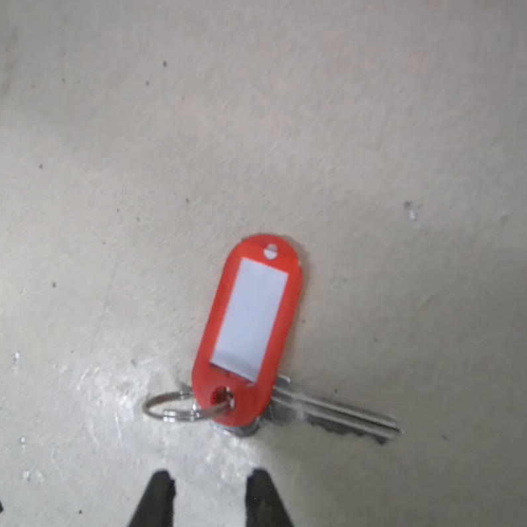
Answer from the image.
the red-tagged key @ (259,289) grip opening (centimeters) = 2.2
